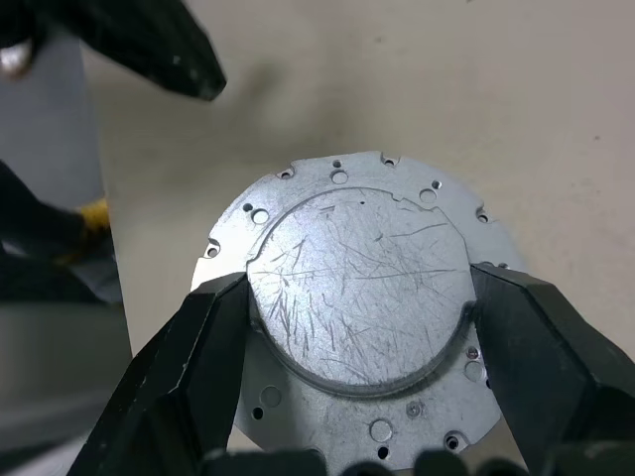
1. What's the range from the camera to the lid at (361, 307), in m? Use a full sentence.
From where the picture was taken, the lid at (361, 307) is about 0.094 m away.
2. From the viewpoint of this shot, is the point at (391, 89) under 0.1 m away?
no
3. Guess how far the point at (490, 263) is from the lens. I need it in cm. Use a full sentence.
The point at (490, 263) is at a depth of 9.8 cm.
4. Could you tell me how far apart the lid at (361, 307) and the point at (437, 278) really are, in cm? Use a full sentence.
The real-world distance between the lid at (361, 307) and the point at (437, 278) is approximately 2.0 cm.
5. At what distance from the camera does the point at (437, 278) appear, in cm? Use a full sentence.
From the viewpoint of this photo, the point at (437, 278) is 9.7 cm away.
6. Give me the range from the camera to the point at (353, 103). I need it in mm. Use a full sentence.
From the viewpoint of this photo, the point at (353, 103) is 179 mm away.
